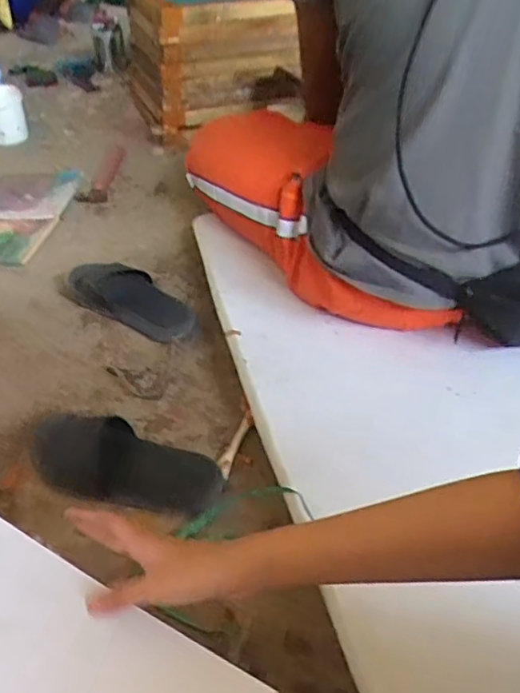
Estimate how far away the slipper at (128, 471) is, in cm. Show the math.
Opposite edges: (32, 444), (225, 481)
Physical size parallel to the image plane ≈ 26.3 cm
Size in pixels = √((225 − 32)² + (481 − 444)²) = 197 px
Focal length ≈ 580 px
Distance = focal length × physical size ÷ size in pixels = 580 × 26.3 ÷ 197 = 77.4 cm
